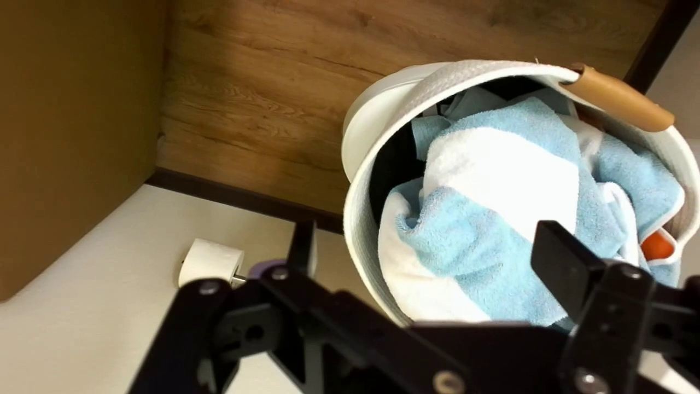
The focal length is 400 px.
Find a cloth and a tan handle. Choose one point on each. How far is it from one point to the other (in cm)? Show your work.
Cloth: at (500, 169), depth ≈ 42.9 cm
Tan handle: at (620, 98), depth ≈ 40.9 cm
Offset across the image ≈ 13.5 cm
Depth offset = 42.9 − 40.9 = 2.0 cm
Straight-line distance = √(offset across the image² + depth offset²) = √(13.5² + 2.0²) = 13.6 cm
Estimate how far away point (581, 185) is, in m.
0.469
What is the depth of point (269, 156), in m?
1.330
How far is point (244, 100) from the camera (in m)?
1.251
